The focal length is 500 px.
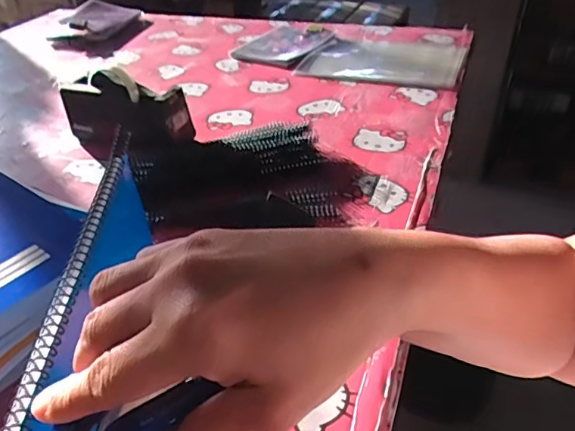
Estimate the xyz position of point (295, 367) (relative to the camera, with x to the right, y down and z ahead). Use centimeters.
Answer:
(0.3, 5.0, 16.7)

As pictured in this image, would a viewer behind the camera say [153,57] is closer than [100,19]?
Yes

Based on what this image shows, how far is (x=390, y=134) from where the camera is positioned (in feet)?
2.657

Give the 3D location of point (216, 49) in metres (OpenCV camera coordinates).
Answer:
(-0.161, -0.374, 1.127)

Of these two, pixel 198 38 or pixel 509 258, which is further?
pixel 198 38

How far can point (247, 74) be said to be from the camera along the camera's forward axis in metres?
1.014

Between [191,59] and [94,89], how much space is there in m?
0.391

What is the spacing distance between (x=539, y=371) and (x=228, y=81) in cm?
81.8

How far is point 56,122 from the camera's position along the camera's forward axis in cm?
84.5

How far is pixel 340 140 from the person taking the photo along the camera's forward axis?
0.793 metres

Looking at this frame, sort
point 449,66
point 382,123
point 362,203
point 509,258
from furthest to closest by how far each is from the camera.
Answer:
1. point 449,66
2. point 382,123
3. point 362,203
4. point 509,258

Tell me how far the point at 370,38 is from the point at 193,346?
1.128m

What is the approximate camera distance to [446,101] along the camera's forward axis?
0.894 m

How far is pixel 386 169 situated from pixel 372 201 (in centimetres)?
8.1

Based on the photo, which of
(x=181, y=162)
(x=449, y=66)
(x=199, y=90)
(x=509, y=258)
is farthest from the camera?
(x=449, y=66)

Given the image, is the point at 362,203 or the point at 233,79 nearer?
the point at 362,203

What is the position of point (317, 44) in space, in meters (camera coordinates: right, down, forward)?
(0.067, -0.390, 1.156)

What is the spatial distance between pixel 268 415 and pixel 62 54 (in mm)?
1225

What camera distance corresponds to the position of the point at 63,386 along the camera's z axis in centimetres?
18.4

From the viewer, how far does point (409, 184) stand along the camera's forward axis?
69.6 cm

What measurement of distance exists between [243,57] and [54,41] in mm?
512

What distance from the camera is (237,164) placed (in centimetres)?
71.9

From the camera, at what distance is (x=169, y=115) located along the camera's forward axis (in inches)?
28.90
